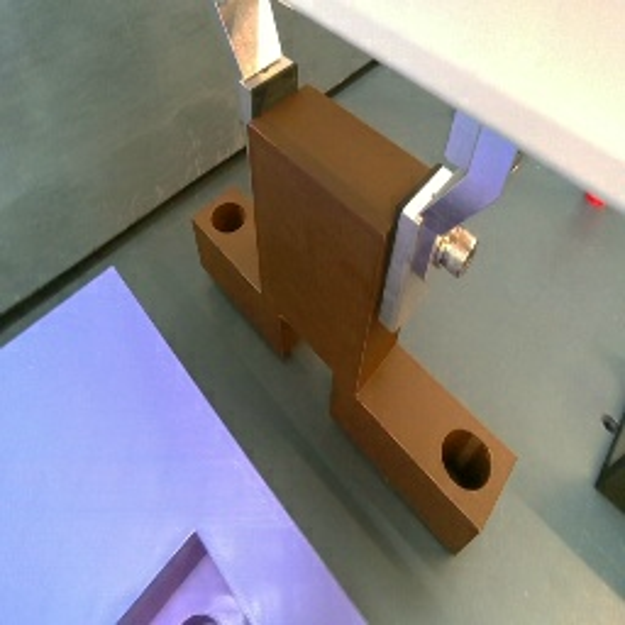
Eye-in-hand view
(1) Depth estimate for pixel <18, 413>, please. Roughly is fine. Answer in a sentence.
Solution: Relative to the camera, pixel <18, 413> sits at a depth of 14 cm.
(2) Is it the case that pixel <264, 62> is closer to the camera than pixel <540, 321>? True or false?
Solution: true
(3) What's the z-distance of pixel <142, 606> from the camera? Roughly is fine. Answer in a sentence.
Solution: The distance from the camera to pixel <142, 606> comes out to 12 cm.
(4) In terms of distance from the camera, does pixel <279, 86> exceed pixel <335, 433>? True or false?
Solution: false
